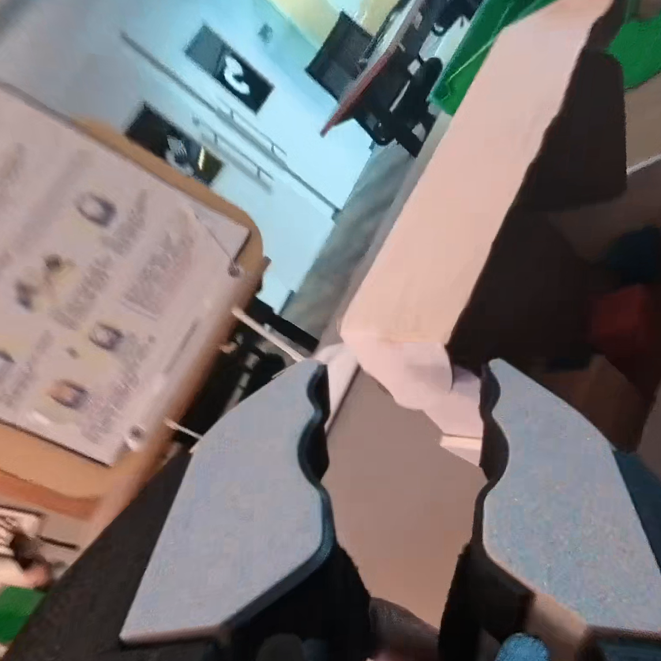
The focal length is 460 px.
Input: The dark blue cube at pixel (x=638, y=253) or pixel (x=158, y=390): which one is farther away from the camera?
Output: pixel (x=158, y=390)
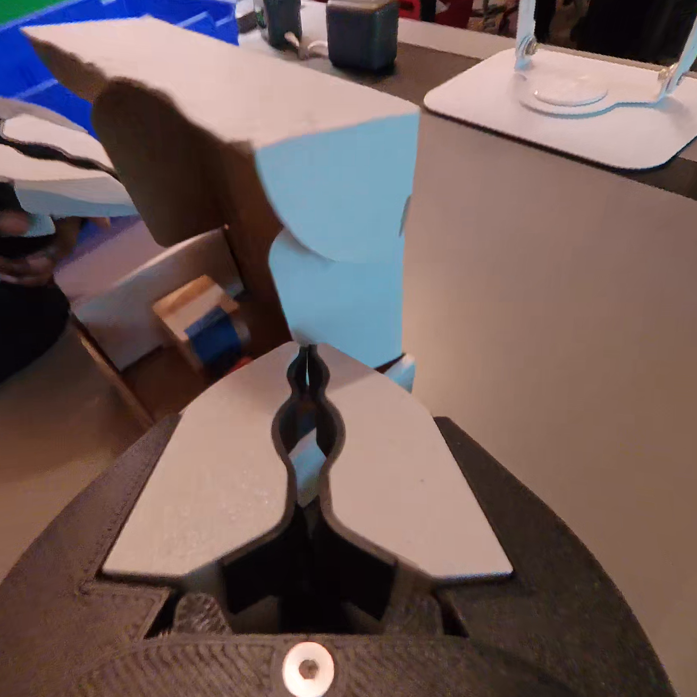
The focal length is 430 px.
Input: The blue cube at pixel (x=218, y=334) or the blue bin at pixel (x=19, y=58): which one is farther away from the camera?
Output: the blue bin
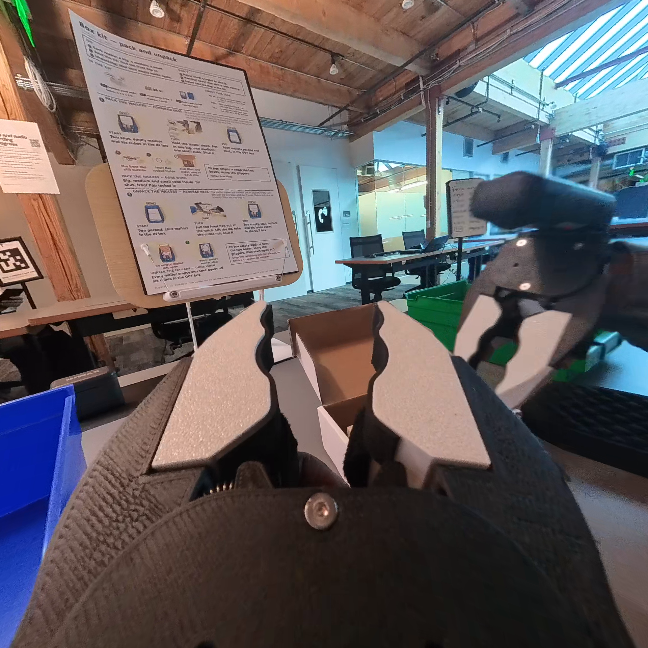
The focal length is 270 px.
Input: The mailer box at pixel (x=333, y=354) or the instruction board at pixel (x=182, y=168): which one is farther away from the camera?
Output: the instruction board
